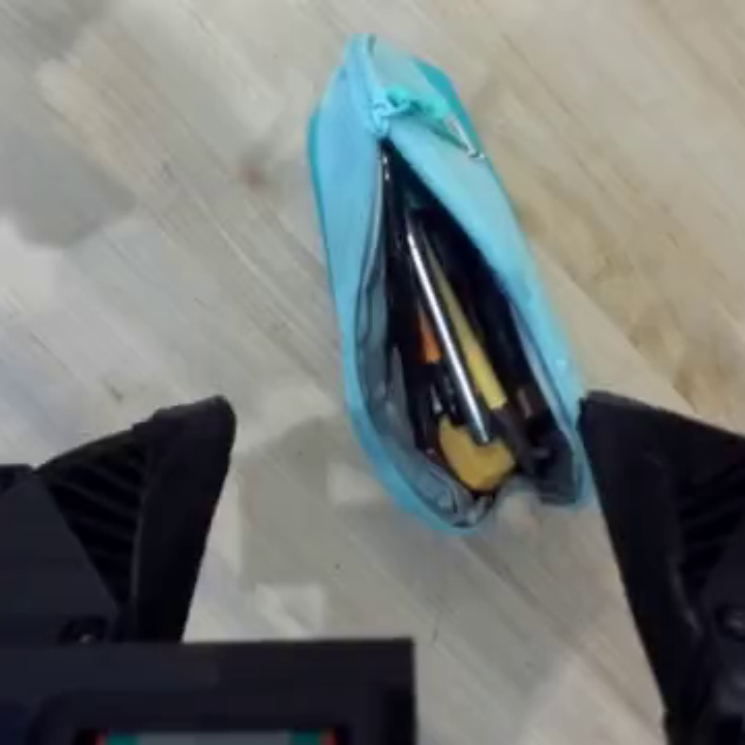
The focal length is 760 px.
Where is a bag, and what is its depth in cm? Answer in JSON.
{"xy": [390, 106], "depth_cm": 29.5}
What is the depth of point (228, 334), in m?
0.39
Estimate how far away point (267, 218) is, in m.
0.39
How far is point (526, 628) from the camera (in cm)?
39.4
